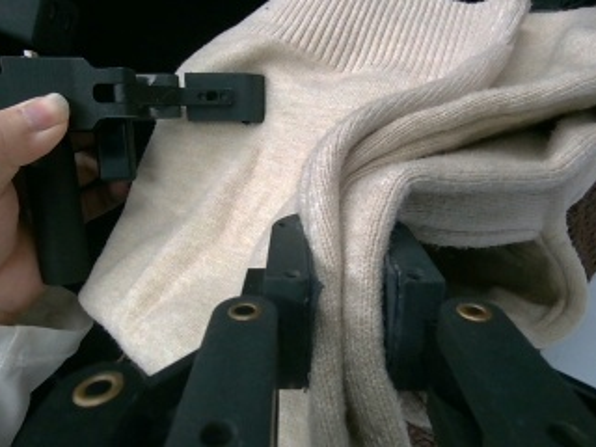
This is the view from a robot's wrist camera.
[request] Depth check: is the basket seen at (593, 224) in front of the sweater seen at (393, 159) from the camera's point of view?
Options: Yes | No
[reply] No
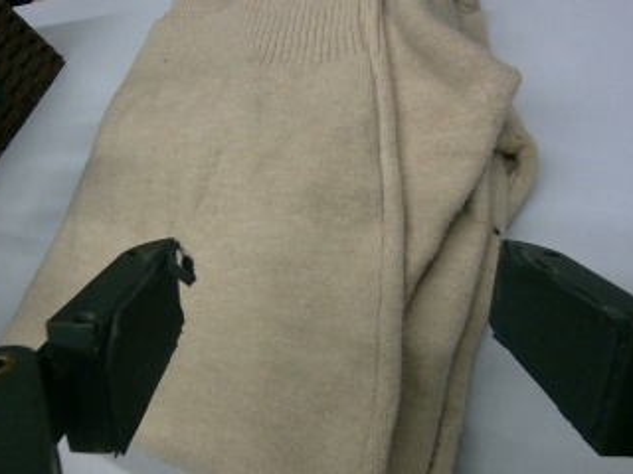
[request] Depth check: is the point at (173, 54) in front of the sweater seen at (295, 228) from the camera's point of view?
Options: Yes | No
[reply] No
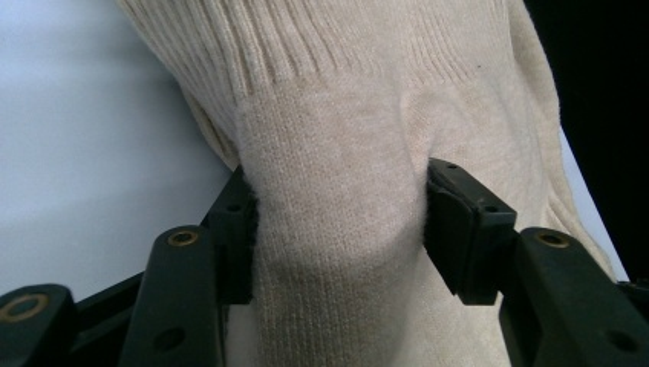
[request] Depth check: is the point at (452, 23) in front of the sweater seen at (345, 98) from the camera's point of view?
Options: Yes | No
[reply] No
